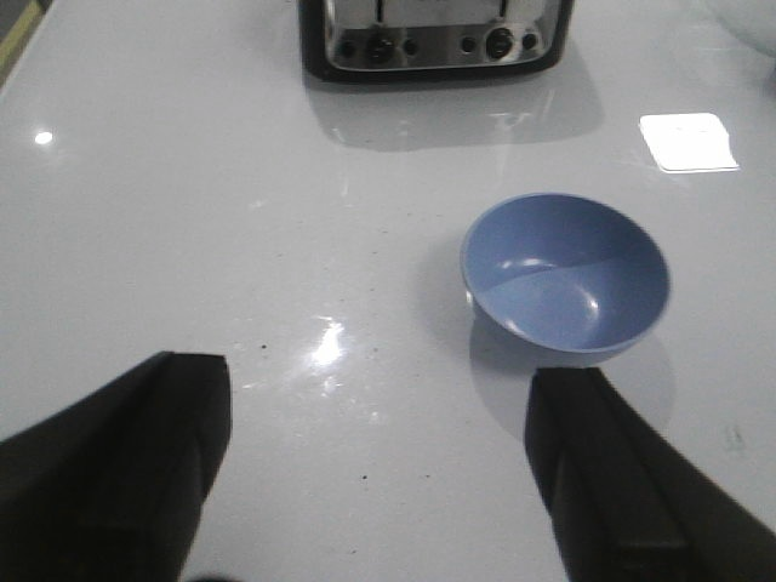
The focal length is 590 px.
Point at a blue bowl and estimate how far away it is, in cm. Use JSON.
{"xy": [561, 269], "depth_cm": 44.5}
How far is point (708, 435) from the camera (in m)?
0.372
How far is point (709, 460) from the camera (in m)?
0.362
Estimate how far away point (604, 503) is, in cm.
7.6
